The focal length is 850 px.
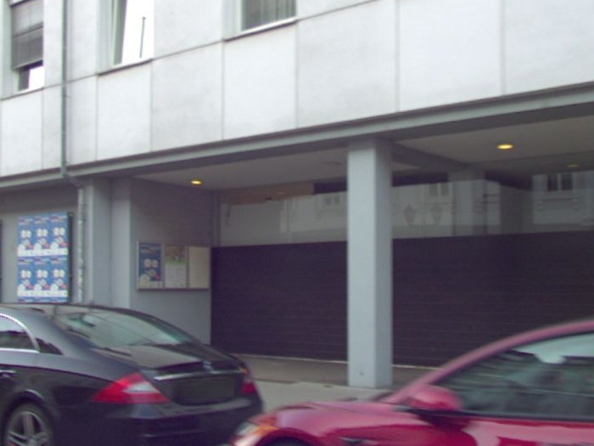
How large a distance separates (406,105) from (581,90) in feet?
7.39

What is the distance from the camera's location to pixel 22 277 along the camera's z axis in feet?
58.4

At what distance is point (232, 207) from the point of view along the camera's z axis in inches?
696

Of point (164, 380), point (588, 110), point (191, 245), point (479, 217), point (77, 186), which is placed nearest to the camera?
point (164, 380)

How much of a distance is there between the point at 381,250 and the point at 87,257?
648 centimetres

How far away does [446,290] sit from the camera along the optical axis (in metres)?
14.3

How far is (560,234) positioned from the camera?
1317 centimetres

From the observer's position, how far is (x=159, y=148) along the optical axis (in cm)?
1428

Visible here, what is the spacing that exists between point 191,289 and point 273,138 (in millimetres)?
5187

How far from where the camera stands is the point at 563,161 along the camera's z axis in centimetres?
1399

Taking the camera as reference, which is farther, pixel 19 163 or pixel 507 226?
pixel 19 163

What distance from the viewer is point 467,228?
47.6ft

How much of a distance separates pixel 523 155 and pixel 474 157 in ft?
2.48

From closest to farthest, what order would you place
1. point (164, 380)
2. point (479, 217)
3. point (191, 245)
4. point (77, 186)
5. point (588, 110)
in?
1. point (164, 380)
2. point (588, 110)
3. point (479, 217)
4. point (77, 186)
5. point (191, 245)

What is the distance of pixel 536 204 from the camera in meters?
16.3

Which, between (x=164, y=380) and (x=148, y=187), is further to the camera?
(x=148, y=187)

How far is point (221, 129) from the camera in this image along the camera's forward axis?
44.0ft

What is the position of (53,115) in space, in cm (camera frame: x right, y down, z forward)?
(-473, -202, 1624)

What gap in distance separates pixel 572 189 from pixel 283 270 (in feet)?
20.1

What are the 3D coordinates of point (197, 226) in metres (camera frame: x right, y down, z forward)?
(-2.08, 0.07, 17.42)

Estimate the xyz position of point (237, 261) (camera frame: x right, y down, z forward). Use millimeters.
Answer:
(-1233, 772, 17296)

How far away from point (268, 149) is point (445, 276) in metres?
3.79

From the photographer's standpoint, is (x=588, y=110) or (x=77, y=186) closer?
(x=588, y=110)
